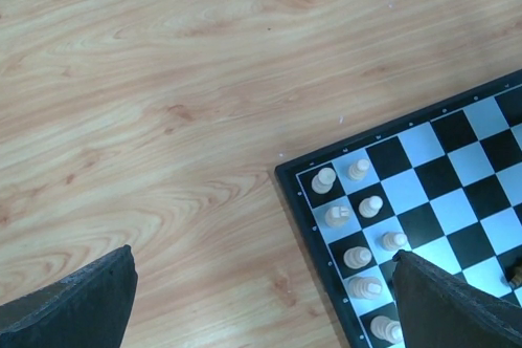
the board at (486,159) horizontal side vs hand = Right.
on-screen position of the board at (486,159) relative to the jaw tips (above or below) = Above.
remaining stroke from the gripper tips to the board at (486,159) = 197 millimeters.
